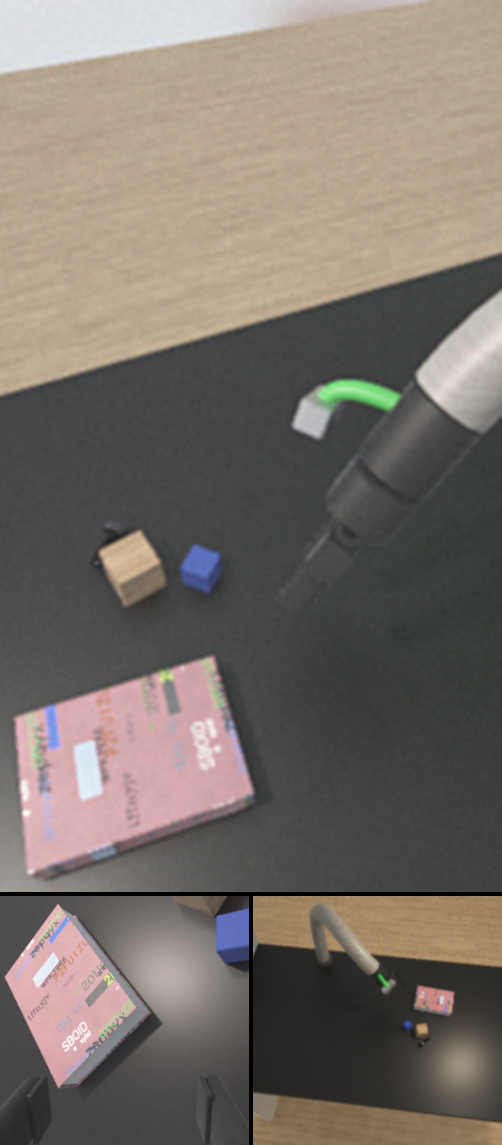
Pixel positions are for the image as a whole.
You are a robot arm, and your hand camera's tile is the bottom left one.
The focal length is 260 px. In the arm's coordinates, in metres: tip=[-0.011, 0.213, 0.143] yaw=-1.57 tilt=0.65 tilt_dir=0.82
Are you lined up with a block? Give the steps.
Block: at (239, 935)
Going straight down, the gripper lands at: (201, 1082)
Gap right in the picture ≈ 0.043 m
Gap up in the picture ≈ 0.109 m
Picture right, in the arm's axes = (cos(yaw), sin(yaw)) = (cos(-1.57), sin(-1.57)) = (0.001, -1.000)
Picture up, in the arm's axes = (-sin(yaw), cos(yaw)) = (1.000, 0.001)
Move = gap right × picture right + gap up × picture up = 0.043 × (0.001, -1.000) + 0.109 × (1.000, 0.001) = (0.109, -0.043) m
New position = tip + move = (-0.011, 0.213) + (0.109, -0.043) = (0.098, 0.170) m
Length of the move = √(0.109² + (-0.043)²) = 0.117 m
Lined up (within 0.02 m)? 0.117 ≥ 0.02, so no
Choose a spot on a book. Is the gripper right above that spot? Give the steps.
Book: at (73, 998)
Going straight down, the gripper lands at: (201, 1082)
Gap right in the picture ≈ -0.124 m
Gap up in the picture ≈ 0.083 m
Picture right, in the arm's axes = (cos(yaw), sin(yaw)) = (cos(-1.57), sin(-1.57)) = (0.001, -1.000)
Picture up, in the arm's axes = (-sin(yaw), cos(yaw)) = (1.000, 0.001)
Move = gap right × picture right + gap up × picture up = -0.124 × (0.001, -1.000) + 0.083 × (1.000, 0.001) = (0.083, 0.124) m
New position = tip + move = (-0.011, 0.213) + (0.083, 0.124) = (0.072, 0.337) m
Length of the move = √(0.083² + 0.124²) = 0.149 m
Lined up (within 0.02 m)? 0.149 ≥ 0.02, so no
